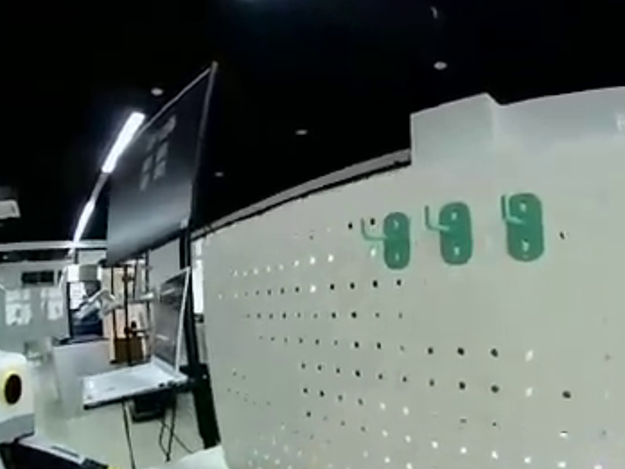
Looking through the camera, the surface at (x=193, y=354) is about 913mm away.
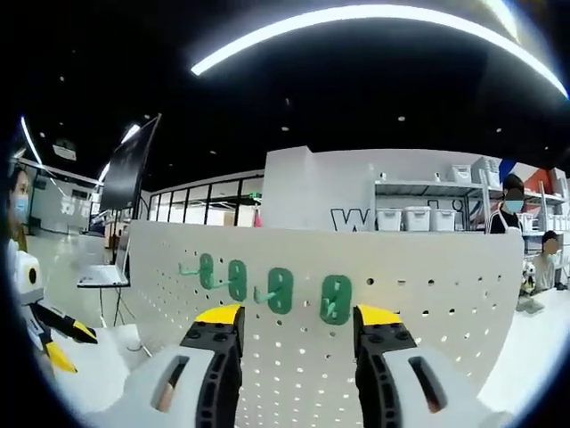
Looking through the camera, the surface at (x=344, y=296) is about 142mm away.
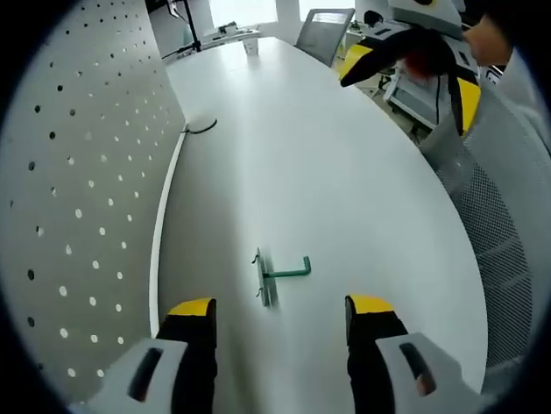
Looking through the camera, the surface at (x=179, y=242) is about 165mm away.
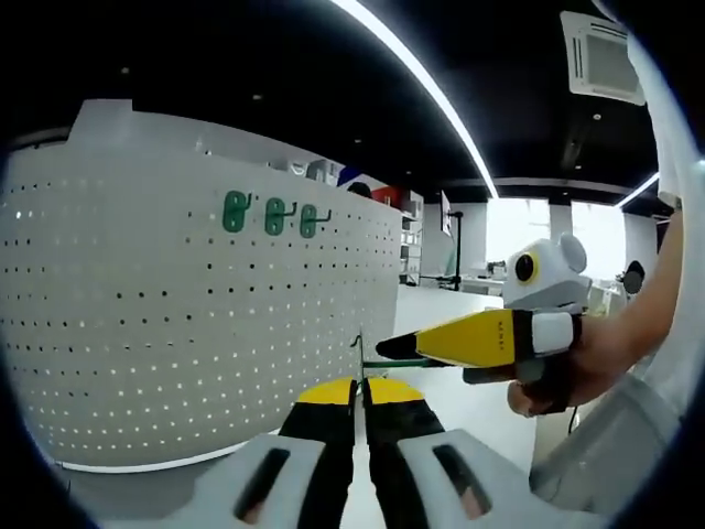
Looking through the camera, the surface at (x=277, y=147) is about 2700mm away.
